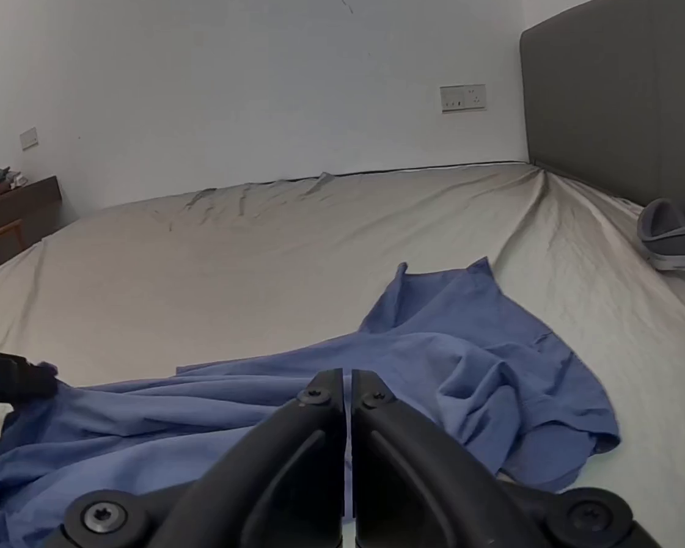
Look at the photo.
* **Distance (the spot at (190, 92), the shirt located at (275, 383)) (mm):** 1322
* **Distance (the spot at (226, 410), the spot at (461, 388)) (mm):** 192
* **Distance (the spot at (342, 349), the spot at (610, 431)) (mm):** 264
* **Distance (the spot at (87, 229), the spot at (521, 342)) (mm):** 1423
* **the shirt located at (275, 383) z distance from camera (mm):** 295
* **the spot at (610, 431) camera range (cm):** 19.3
